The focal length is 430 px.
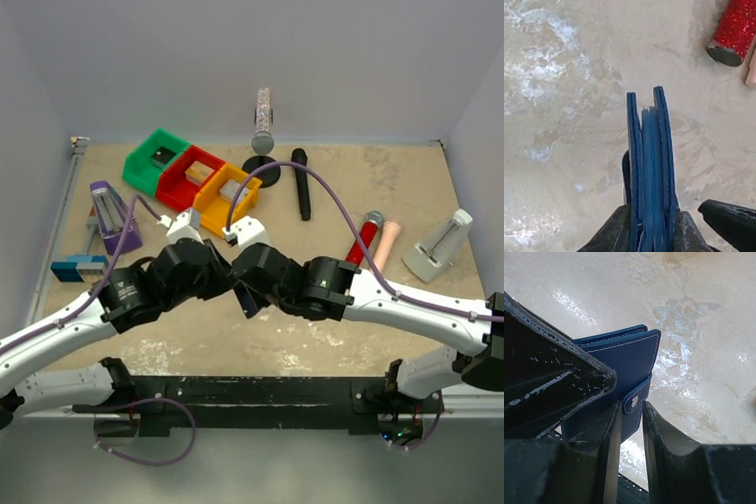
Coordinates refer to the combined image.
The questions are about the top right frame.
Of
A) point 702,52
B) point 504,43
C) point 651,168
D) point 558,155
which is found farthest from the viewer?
point 702,52

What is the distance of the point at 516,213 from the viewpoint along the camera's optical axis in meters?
0.347

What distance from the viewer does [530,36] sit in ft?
1.135

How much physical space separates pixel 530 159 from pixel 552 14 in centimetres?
11.6

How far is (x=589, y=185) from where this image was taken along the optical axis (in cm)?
38.4

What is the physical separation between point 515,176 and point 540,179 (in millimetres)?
20

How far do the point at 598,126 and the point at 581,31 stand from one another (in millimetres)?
82

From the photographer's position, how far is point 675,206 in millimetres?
133

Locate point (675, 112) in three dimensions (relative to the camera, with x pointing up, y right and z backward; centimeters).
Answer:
(1.4, 4.7, -43.6)

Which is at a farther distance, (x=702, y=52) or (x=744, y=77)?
(x=744, y=77)

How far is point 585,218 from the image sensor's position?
0.383 meters

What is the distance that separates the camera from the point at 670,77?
16.91 inches

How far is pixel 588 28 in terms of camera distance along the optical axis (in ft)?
1.229

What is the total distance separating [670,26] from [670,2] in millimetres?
23

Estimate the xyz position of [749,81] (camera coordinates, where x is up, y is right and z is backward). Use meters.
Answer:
(0.051, 0.136, -0.480)

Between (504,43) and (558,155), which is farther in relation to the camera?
(558,155)

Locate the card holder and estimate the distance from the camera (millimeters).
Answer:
(649, 165), 135 millimeters

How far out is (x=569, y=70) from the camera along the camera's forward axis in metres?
0.366
